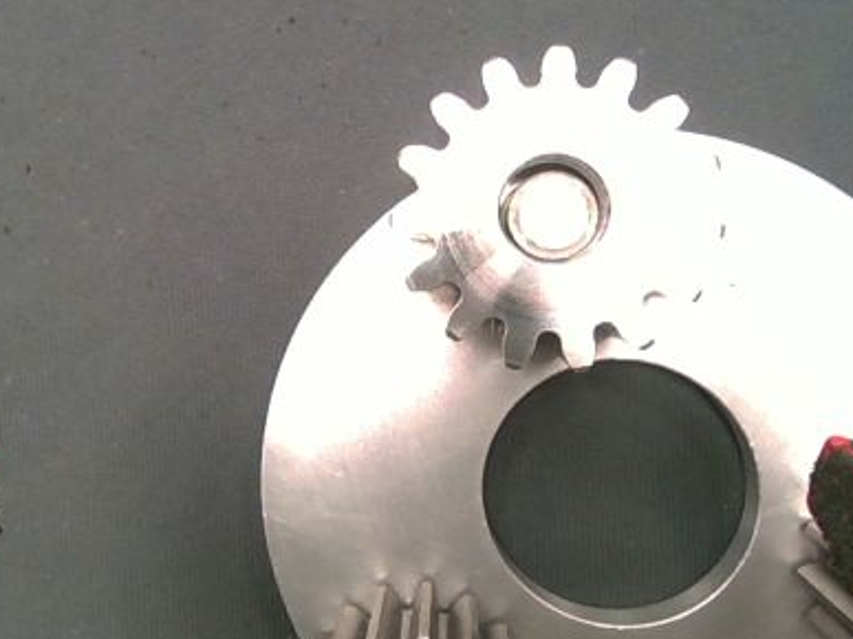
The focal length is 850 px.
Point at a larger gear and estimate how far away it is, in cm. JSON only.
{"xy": [563, 212], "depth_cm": 12.1}
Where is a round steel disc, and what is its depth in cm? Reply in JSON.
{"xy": [369, 468], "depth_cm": 16.1}
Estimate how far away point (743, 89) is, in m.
0.161
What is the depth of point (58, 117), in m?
0.180
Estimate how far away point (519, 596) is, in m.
0.158
